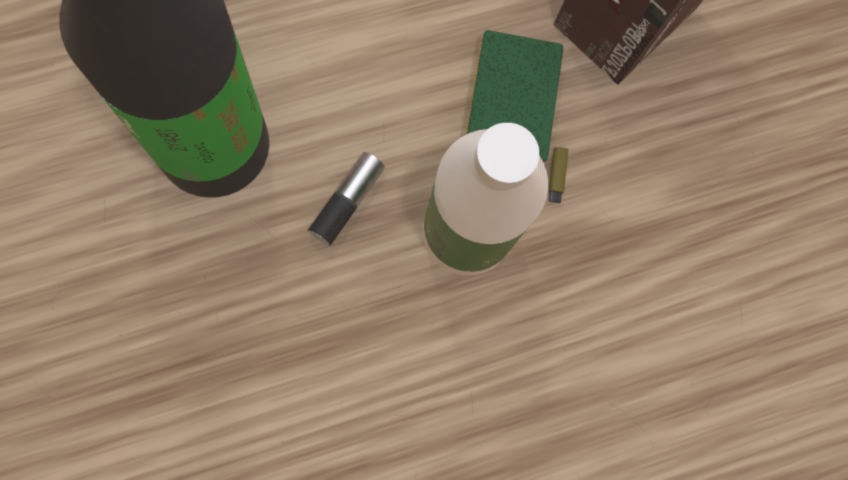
Between the sponge at pixel 516,85 and the bottle at pixel 484,198, the one lying at greater depth is the sponge.
The camera is separated from the battery at pixel 346,198 by 0.56 m.
Between the surface at 261,289 and the surface at 157,120, the one closer to the camera is the surface at 157,120.
Looking through the camera, the plug at pixel 558,174 is about 0.58 m away.
